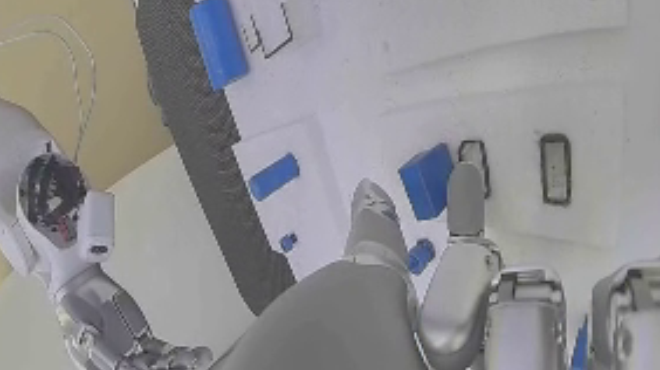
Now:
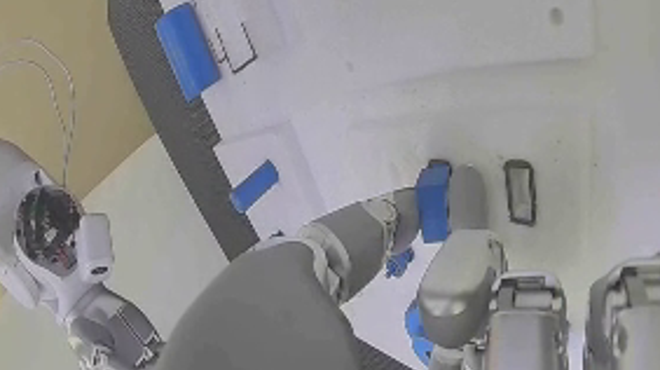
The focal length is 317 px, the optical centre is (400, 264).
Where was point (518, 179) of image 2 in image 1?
[553, 154]
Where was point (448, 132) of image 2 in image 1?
[483, 111]
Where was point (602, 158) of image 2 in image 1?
[634, 131]
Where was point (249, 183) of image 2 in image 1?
[265, 175]
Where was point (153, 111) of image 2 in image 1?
[171, 113]
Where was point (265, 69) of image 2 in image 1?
[297, 57]
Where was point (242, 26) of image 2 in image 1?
[281, 8]
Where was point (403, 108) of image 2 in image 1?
[438, 90]
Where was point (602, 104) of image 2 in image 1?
[634, 76]
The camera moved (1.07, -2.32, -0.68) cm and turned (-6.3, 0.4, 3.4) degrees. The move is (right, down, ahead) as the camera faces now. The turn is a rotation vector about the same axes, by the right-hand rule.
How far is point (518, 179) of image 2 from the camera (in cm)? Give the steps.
In image 1: (553, 154)
Lens distortion: too large to triangulate
Depth ~ 11.3 cm
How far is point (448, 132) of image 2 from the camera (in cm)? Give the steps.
In image 1: (483, 111)
Lens distortion: too large to triangulate
Depth ~ 12.4 cm
